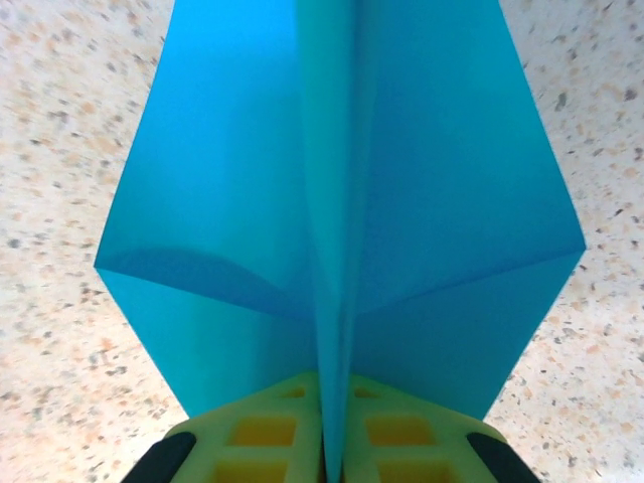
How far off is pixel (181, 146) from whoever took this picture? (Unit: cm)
9.1 centimeters.
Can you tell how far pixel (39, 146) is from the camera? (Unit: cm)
12.4 centimeters.
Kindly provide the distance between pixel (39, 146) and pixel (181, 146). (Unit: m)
0.067 meters.
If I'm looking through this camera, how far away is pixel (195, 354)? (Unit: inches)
3.6 inches.
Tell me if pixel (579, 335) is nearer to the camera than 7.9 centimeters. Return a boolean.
False
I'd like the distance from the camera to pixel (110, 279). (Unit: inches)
3.6 inches.
